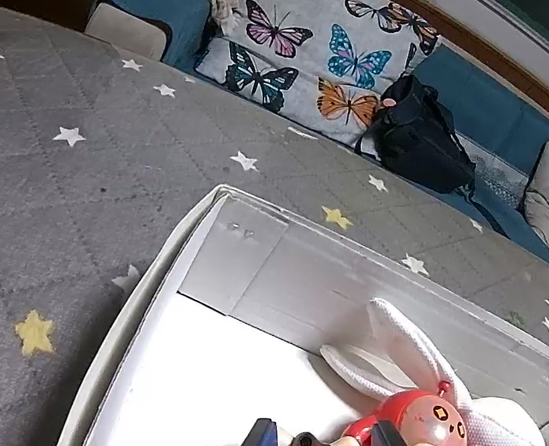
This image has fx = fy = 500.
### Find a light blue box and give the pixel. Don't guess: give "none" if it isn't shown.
none

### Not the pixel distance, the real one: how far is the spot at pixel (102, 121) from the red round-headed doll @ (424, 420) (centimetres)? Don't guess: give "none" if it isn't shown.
Approx. 30.1 cm.

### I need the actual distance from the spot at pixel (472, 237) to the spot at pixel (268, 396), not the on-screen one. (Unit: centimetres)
Approx. 35.3 cm.

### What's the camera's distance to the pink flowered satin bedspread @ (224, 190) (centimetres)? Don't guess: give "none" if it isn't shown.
none

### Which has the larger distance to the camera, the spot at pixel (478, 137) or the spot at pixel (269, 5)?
The spot at pixel (478, 137).

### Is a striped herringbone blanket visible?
Nope.

